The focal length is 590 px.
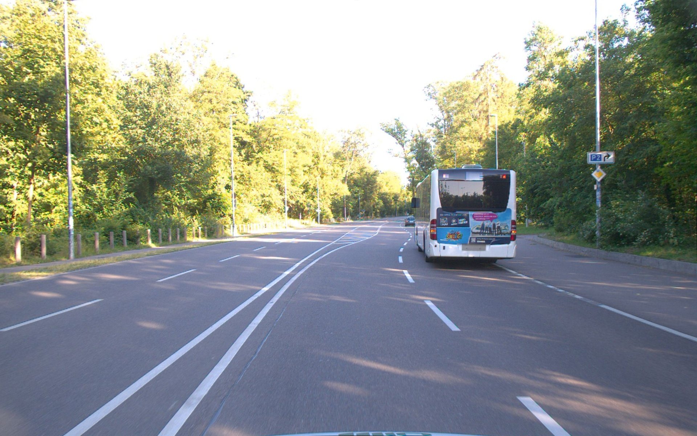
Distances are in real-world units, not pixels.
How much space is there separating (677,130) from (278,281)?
12412 millimetres

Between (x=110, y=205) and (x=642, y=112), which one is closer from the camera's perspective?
(x=642, y=112)

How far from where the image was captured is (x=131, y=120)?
38.3 meters

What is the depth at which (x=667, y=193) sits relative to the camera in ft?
83.6

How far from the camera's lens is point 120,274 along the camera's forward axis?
15.6 meters

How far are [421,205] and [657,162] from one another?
34.4 feet

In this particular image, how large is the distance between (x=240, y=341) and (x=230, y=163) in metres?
55.5

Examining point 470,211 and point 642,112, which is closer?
point 470,211

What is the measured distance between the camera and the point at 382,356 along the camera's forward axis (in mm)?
6623

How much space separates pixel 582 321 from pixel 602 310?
1.28m

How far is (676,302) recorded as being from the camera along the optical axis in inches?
431

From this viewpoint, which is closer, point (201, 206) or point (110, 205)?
point (110, 205)

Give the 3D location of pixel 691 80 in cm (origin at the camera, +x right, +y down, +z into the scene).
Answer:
(927, -350, 1613)

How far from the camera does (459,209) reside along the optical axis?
16428 mm

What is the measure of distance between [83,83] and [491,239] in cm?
1938

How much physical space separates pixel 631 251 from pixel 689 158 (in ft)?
13.6

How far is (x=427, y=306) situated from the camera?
1049 cm

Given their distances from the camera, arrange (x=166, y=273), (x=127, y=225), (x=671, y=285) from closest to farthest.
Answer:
1. (x=671, y=285)
2. (x=166, y=273)
3. (x=127, y=225)

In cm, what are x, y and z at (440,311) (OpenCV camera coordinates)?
(146, 155, 988)

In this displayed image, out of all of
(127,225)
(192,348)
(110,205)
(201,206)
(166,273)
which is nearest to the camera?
(192,348)

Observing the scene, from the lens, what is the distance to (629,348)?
7.19 metres

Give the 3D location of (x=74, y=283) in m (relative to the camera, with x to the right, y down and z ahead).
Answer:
(-6.47, 1.52, 13.54)

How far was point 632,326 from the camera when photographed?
8.65 metres
